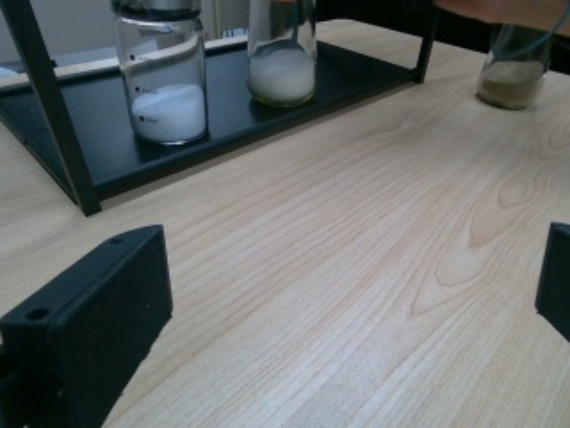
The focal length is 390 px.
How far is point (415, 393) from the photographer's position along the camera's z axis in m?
0.154

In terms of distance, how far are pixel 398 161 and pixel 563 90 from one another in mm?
312

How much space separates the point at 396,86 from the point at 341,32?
243 millimetres

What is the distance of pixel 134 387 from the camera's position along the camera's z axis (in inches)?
6.06

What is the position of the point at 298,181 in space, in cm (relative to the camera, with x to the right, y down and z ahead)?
(1.0, -2.4, 28.1)

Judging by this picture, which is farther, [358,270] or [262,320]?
[358,270]

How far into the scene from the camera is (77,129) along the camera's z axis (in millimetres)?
311

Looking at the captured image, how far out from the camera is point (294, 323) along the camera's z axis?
0.593ft

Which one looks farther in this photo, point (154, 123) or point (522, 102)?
point (522, 102)

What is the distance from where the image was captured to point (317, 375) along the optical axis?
159mm

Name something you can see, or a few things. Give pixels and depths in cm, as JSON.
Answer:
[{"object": "brown jar", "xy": [512, 68], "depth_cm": 37.4}]

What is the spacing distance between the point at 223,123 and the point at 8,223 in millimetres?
164

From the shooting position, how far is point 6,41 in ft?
4.281

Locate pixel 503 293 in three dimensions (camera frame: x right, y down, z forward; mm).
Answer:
(117, 43, 200)

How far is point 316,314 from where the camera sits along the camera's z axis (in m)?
0.186

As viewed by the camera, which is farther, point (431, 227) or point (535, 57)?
point (535, 57)

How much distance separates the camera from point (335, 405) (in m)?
0.149

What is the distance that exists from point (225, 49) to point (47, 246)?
346 mm
